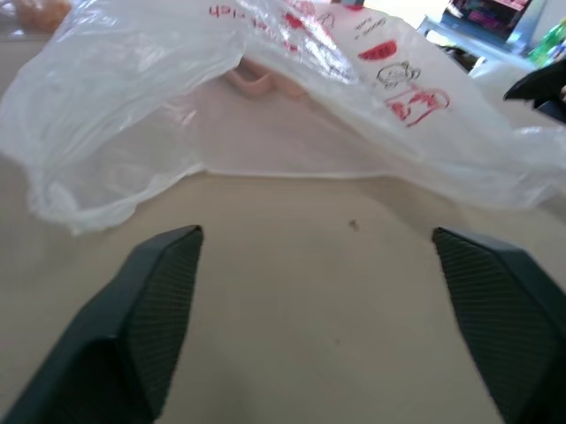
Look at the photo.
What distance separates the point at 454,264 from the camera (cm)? 9.1 cm.
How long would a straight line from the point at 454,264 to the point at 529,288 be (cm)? 2.6 cm.
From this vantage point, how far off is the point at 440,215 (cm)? 25.3 cm.
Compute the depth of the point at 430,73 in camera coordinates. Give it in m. 0.298 m.
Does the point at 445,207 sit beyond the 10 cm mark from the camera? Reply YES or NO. YES.
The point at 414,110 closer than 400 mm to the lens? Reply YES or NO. YES.
